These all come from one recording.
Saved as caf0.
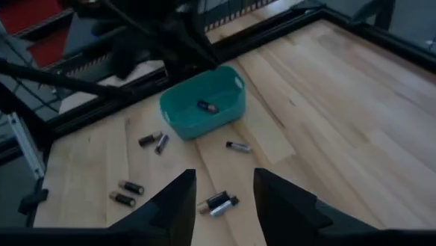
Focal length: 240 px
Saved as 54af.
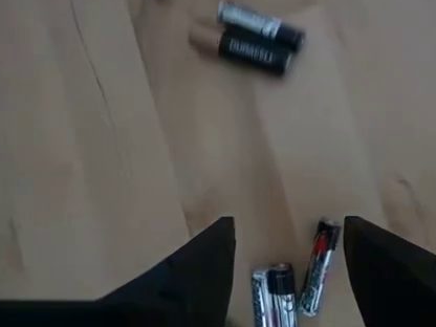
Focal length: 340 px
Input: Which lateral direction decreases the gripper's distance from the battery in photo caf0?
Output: Left
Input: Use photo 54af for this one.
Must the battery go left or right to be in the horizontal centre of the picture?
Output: Left
